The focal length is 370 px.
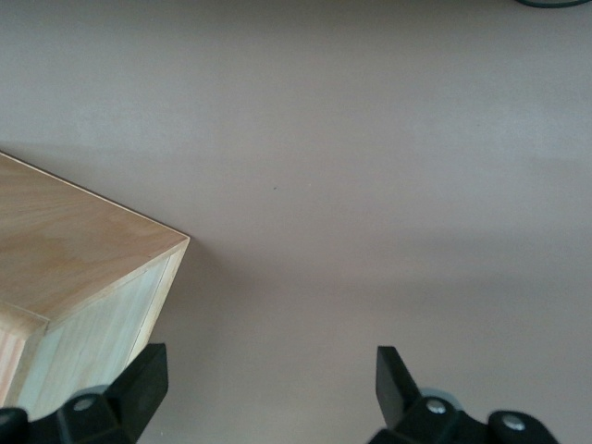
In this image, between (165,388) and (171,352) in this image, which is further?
(171,352)

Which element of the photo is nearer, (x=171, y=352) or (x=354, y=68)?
(x=354, y=68)

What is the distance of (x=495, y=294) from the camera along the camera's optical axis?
0.59 m

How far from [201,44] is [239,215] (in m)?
0.26

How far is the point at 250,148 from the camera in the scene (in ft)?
1.83

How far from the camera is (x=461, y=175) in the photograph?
0.56m

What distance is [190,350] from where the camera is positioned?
0.63m

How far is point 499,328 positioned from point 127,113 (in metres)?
0.68

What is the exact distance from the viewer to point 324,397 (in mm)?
636

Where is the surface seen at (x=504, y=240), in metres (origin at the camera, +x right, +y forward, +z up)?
(0.317, 0.577, -0.033)

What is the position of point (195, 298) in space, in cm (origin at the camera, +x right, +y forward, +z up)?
(-17.6, 60.9, -13.1)

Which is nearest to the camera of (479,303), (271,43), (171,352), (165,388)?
(165,388)

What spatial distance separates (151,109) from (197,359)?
41.5 cm

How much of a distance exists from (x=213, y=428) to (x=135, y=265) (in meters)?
0.38

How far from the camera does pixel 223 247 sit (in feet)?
1.93

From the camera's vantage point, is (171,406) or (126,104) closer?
(126,104)

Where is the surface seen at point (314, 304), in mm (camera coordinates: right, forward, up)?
(20, 603, -141)

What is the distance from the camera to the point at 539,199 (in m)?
0.57

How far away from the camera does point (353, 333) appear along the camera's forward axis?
61.3 cm

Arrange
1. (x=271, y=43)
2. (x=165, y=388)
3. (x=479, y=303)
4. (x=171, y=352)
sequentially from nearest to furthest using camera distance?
(x=165, y=388) → (x=271, y=43) → (x=479, y=303) → (x=171, y=352)

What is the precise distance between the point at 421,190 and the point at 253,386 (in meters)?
0.43

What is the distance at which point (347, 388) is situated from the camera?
2.073 ft

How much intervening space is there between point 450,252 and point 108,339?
1.634ft
